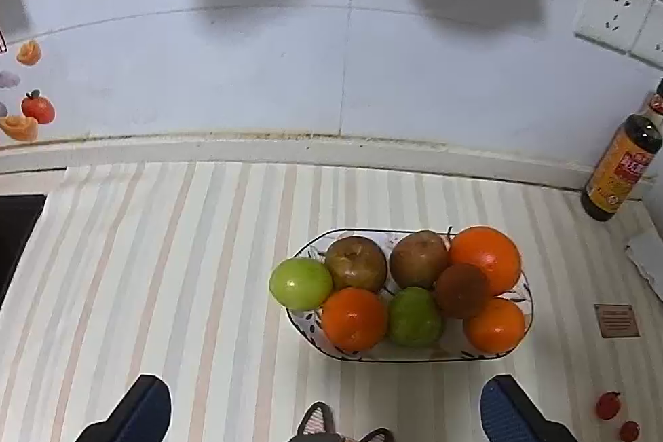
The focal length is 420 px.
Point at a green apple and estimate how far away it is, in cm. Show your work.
Position in the image: (299, 285)
Edges: (269, 284), (332, 284)
Span in pixels = 332 - 269 = 63 px
True span ~ 6.0 cm
Distance = focal length * true span / span in pixels = 420 * 6.0 / 63 = 40.0 cm
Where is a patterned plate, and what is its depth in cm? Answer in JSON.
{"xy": [454, 346], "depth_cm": 41.8}
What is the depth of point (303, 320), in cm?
42.2
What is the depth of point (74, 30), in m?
0.385
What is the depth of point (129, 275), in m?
0.465
